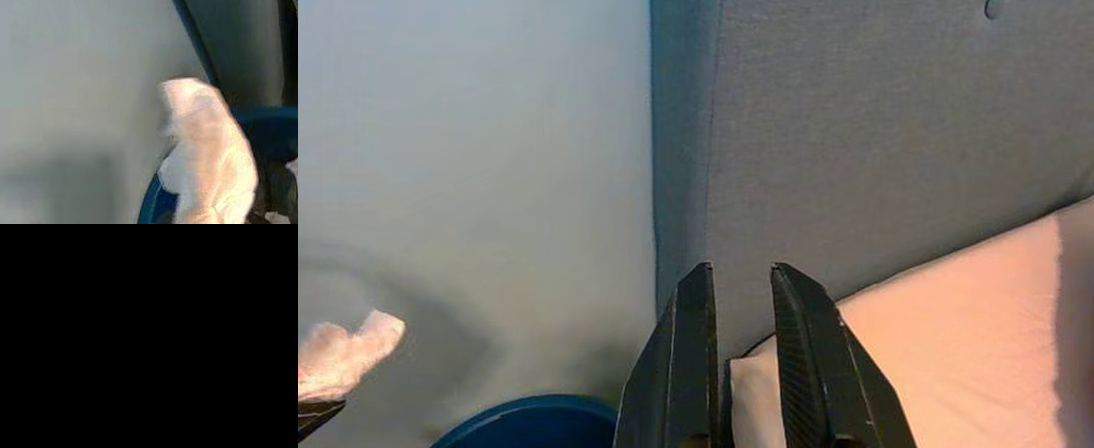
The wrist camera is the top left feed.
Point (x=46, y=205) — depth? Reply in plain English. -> The range from the camera to point (x=46, y=205) is 29.7 centimetres.
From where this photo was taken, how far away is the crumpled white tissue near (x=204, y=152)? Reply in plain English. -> Along the camera's viewing axis, the crumpled white tissue near (x=204, y=152) is 9.0 centimetres out.
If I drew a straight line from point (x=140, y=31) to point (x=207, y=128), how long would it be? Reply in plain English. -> The actual distance between point (x=140, y=31) and point (x=207, y=128) is close to 26.8 centimetres.
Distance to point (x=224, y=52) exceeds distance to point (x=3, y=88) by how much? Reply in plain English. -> The difference in camera distance, point (x=224, y=52) minus point (x=3, y=88), is 19.5 centimetres.
